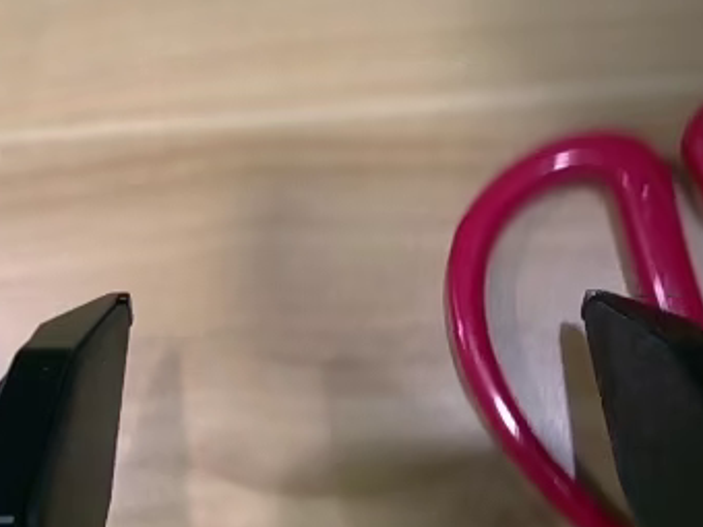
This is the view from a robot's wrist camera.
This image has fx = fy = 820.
I want to know how far pixel [646, 137] is from the camera.
14 centimetres, roughly.
Which of pixel [369, 3] or pixel [565, 492] is the shorter distance from the camera?
Pixel [565, 492], it seems.
Report the depth value at pixel [354, 13].
16 centimetres or so.
Work out how far pixel [484, 257] is from pixel [598, 27].
5 centimetres or so.
Between pixel [598, 27] and pixel [178, 23], which is at greater depth?
Pixel [178, 23] is the more distant one.
Give me the depth of pixel [484, 257].
Roughly 14 centimetres from the viewpoint.
